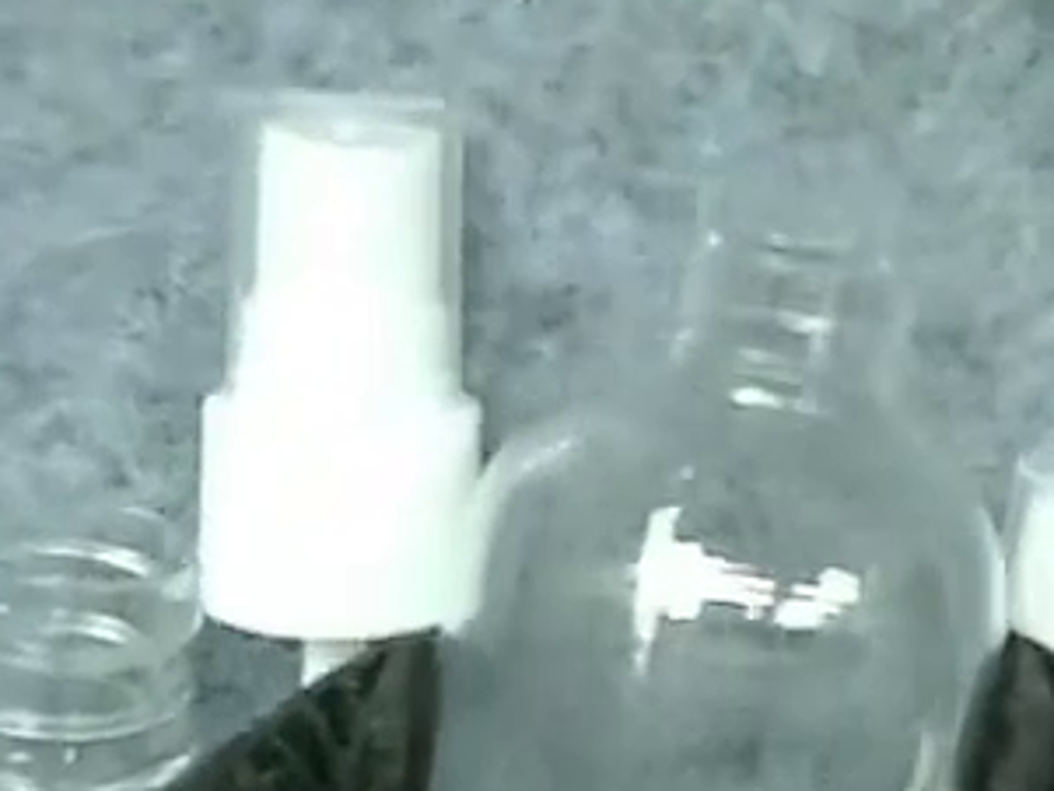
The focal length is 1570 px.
Query: If the white cap located at (344, 421) and the bottle located at (719, 649) traded places in a tray, with the bottle located at (719, 649) moving to where the white cap located at (344, 421) is, which way in the image would the bottle located at (719, 649) move, left or right?
a) right
b) left
Result: b)
Query: If the bottle located at (719, 649) were turned to face the white cap located at (344, 421), would it be facing to the left or right in the photo?
a) left
b) right
Result: a)
